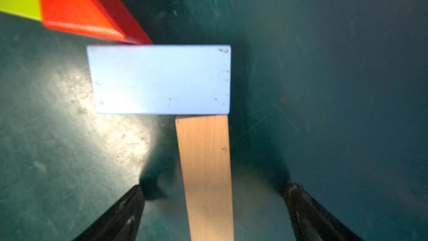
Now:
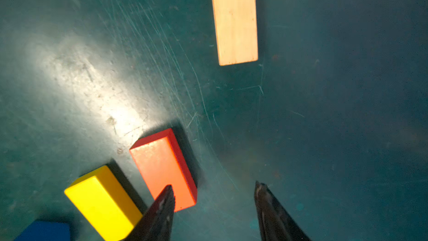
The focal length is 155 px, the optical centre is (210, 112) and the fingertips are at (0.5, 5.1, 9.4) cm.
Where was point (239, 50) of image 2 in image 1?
[213, 239]
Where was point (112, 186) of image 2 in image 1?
out of view
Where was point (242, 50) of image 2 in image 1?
[216, 239]
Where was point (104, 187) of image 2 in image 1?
out of view
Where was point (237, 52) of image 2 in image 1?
out of view
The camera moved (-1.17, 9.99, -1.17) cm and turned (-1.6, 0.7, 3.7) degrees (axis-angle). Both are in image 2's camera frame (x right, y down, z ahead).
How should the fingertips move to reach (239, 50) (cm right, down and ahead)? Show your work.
Match in image 1: (213, 239)
Lens distortion: small
Corrected for the turn = (213, 239) rotated by (1.6, -0.7, -3.7) degrees = (219, 231)
Disparity in y = 231 - 50 = 181 px
Pixels from centre = 231 - 112 = 119 px
Depth = (focal length × move down - pixels from centre × move ahead) / disparity = (155 × 9.99 - 119 × (-1.17)) / 181 = (1548.45 - (-139.23)) / 181 = 1687.68 / 181 = 9.3 cm
Right of the camera ≈ 1.7 cm
Down from the camera ≈ -3.5 cm
From the fingertips = (right, down, depth) - fingertips = (1.7, -3.5, 9.3) - (0.5, 5.1, 9.4) = (1.2, -8.6, -0.1) cm
Between the fingers? no
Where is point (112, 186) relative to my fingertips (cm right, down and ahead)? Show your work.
Match in image 1: out of view, so can't triangulate
Depth ≈ 12.8 cm
Right of the camera ≈ -8.2 cm
Down from the camera ≈ 5.7 cm
From the fingertips = (right, down, depth) - fingertips = (-8.2, 5.7, 12.8) - (0.5, 5.1, 9.4) = (-8.7, 0.6, 3.4) cm
Between the fingers? no
